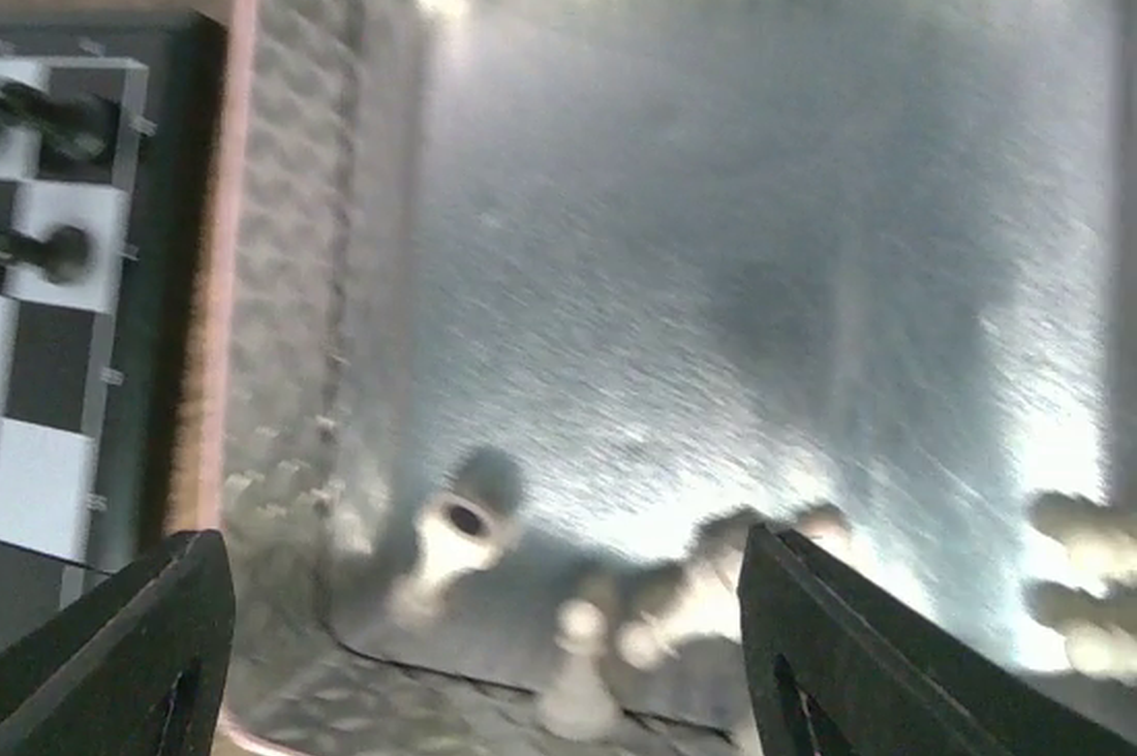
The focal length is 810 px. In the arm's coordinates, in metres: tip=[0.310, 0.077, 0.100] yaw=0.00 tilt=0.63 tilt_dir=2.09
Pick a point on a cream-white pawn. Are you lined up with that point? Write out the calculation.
Cream-white pawn: pixel (464, 538)
Going straight down, the gripper lands at: (615, 488)
Error right in the image ≈ -0.029 m
Error up in the image ≈ -0.009 m
Image right, in the arm's axes = (cos(yaw), sin(yaw)) = (cos(0.00), sin(0.00)) = (1.000, 0.000)
Image up, in the arm's axes = (-sin(yaw), cos(yaw)) = (0.000, 1.000)
Move = error right × image right + error up × image up = -0.029 × (1.000, 0.000) + (-0.009) × (0.000, 1.000) = (-0.029, -0.009) m
Goal = tip + move = (0.310, 0.077) + (-0.029, -0.009) = (0.281, 0.068) m
Length of the move = √((-0.029)² + (-0.009)²) = 0.030 m
Lined up (within 0.02 m)? 0.030 ≥ 0.02, so no
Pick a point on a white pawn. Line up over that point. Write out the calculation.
White pawn: pixel (579, 711)
Going straight down, the gripper lands at: (615, 488)
Error right in the image ≈ -0.005 m
Error up in the image ≈ -0.041 m
Image right, in the arm's axes = (cos(yaw), sin(yaw)) = (cos(0.00), sin(0.00)) = (1.000, 0.000)
Image up, in the arm's axes = (-sin(yaw), cos(yaw)) = (0.000, 1.000)
Move = error right × image right + error up × image up = -0.005 × (1.000, 0.000) + (-0.041) × (0.000, 1.000) = (-0.005, -0.041) m
Goal = tip + move = (0.310, 0.077) + (-0.005, -0.041) = (0.305, 0.036) m
Length of the move = √((-0.005)² + (-0.041)²) = 0.041 m
Lined up before the move (within 0.02 m)? 0.041 ≥ 0.02, so no
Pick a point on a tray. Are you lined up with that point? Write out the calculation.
Tray: pixel (674, 149)
Going straight down, the gripper lands at: (615, 488)
Error right in the image ≈ 0.014 m
Error up in the image ≈ 0.072 m
Image right, in the arm's axes = (cos(yaw), sin(yaw)) = (cos(0.00), sin(0.00)) = (1.000, 0.000)
Image up, in the arm's axes = (-sin(yaw), cos(yaw)) = (0.000, 1.000)
Move = error right × image right + error up × image up = 0.014 × (1.000, 0.000) + 0.072 × (0.000, 1.000) = (0.014, 0.072) m
Goal = tip + move = (0.310, 0.077) + (0.014, 0.072) = (0.324, 0.149) m
Length of the move = √(0.014² + 0.072²) = 0.073 m
Lined up (within 0.02 m)? 0.073 ≥ 0.02, so no
